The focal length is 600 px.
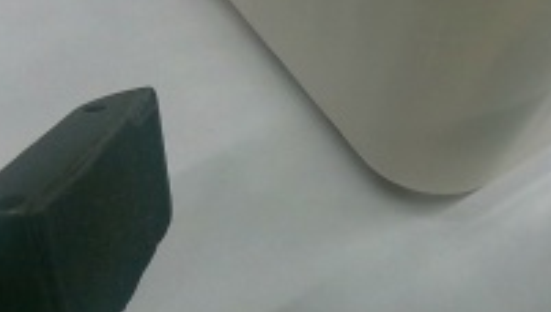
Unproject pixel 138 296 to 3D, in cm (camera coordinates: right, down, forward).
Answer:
(-2.7, 2.9, 12.6)

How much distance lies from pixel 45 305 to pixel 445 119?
0.07 m

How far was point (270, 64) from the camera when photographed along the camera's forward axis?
0.17 meters

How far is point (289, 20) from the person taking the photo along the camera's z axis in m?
0.14

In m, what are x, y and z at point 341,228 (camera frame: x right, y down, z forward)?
(0.016, 0.017, 0.137)

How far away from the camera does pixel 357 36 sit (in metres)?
0.11

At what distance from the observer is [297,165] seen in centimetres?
14.8

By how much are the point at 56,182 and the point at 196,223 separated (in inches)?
2.58

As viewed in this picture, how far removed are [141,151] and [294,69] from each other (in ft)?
0.22

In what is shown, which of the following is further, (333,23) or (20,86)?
(20,86)

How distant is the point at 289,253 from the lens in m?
0.13

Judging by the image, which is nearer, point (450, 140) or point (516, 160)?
point (450, 140)

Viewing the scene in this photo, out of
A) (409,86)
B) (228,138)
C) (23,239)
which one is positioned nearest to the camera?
(23,239)

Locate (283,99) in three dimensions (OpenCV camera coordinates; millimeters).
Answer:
(3, -15, 161)

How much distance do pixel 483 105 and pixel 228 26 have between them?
0.09 meters

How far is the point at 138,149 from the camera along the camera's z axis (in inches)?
3.62

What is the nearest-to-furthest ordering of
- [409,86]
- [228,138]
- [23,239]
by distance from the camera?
[23,239] → [409,86] → [228,138]

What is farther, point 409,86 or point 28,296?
point 409,86

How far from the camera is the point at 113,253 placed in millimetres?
85

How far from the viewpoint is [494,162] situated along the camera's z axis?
0.13 meters

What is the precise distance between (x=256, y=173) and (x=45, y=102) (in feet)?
0.19

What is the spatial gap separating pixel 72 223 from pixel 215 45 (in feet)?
0.35

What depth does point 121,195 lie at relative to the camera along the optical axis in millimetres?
87
